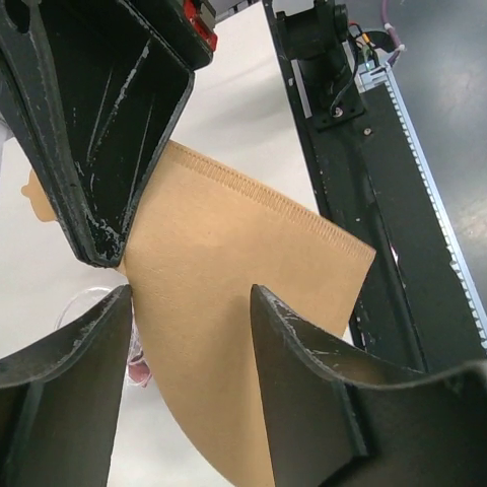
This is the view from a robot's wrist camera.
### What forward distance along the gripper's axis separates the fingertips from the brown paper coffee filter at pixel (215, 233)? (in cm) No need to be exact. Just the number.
2

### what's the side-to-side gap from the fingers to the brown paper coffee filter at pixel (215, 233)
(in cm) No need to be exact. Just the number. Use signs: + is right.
1

